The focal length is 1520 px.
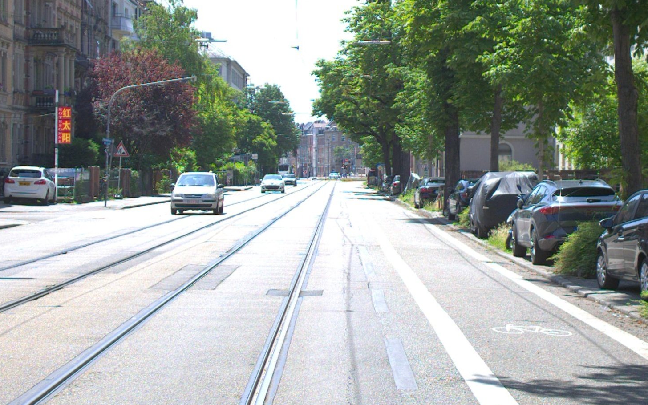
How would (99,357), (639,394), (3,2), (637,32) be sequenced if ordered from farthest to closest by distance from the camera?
(3,2)
(637,32)
(99,357)
(639,394)

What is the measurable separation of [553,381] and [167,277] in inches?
407

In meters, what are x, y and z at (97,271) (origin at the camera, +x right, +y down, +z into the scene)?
(-3.26, 0.99, 21.99)

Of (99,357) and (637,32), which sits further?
(637,32)

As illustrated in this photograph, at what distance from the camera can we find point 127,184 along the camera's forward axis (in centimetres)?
7867

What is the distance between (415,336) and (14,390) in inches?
191

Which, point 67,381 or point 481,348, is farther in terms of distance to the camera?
point 481,348

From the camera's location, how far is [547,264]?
2761 centimetres

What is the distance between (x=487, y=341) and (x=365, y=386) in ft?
10.9

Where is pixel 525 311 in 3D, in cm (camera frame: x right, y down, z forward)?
(231, 124, 1748)

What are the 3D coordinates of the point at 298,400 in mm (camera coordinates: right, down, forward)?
(-169, 1298, 10069)

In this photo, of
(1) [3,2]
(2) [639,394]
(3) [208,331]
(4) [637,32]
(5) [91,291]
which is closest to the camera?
(2) [639,394]

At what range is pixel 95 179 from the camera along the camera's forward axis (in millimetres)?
68421

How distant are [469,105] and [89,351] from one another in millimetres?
44096

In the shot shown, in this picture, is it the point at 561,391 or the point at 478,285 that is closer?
the point at 561,391

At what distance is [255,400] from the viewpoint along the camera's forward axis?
10028mm

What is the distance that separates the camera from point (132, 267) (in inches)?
902

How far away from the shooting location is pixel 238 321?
49.8 ft

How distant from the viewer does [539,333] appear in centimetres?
1507

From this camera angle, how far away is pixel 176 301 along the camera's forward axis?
17.7 metres

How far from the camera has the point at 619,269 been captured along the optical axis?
69.8 feet

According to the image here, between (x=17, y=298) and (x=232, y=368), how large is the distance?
6.40 m

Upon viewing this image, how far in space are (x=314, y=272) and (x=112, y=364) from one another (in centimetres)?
1160
